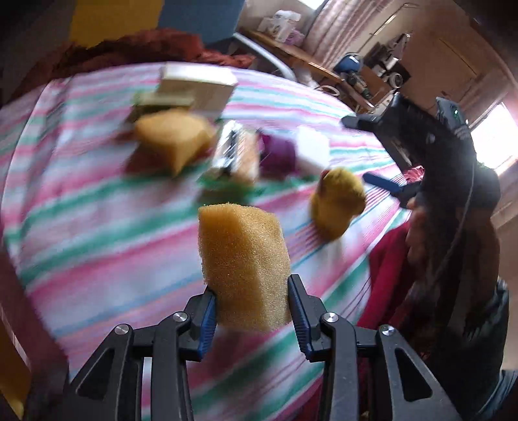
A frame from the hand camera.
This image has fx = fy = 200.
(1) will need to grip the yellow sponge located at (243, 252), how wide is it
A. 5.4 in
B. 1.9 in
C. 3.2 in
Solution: B. 1.9 in
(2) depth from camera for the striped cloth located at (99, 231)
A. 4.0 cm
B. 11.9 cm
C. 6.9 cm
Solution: B. 11.9 cm
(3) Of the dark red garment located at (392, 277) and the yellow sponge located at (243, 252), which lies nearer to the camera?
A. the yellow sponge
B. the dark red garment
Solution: A. the yellow sponge
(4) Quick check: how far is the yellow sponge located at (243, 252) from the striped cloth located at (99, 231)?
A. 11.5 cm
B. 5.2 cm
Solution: A. 11.5 cm
